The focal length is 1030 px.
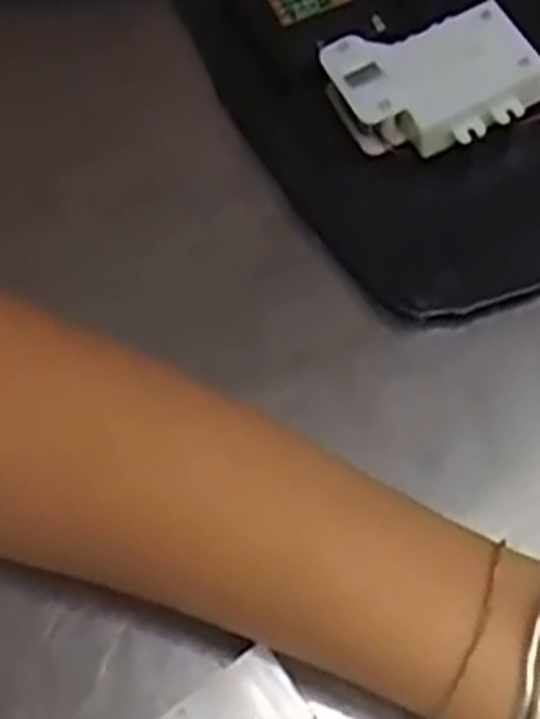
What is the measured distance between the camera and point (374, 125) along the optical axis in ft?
1.11

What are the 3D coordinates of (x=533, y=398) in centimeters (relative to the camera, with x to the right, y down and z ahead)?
(8.3, 1.2, 32.1)

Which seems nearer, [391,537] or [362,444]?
[391,537]

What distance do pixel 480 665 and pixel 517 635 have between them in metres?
0.01

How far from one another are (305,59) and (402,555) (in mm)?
192

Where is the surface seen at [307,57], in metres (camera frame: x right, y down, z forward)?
(0.013, -0.106, 0.357)

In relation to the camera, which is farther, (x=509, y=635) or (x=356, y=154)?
(x=356, y=154)

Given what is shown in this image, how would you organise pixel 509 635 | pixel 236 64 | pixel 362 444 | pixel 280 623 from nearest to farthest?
pixel 509 635 → pixel 280 623 → pixel 362 444 → pixel 236 64

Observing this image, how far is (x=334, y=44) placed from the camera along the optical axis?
0.34 metres

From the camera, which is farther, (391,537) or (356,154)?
(356,154)

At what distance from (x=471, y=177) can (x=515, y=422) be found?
0.09 metres

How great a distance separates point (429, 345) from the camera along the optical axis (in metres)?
0.34

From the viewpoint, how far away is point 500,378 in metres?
0.33

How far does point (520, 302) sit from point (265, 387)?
0.09 metres

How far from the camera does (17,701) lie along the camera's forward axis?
1.277 ft

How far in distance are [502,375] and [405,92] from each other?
10.0 cm

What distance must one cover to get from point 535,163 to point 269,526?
177mm

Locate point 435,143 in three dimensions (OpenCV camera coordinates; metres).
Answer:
(0.055, -0.072, 0.340)

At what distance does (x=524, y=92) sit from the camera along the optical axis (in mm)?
336

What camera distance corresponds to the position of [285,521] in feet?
0.80

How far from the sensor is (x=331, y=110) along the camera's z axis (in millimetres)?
353

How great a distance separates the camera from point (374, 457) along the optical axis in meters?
0.32

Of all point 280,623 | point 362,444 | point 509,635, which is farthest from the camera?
point 362,444
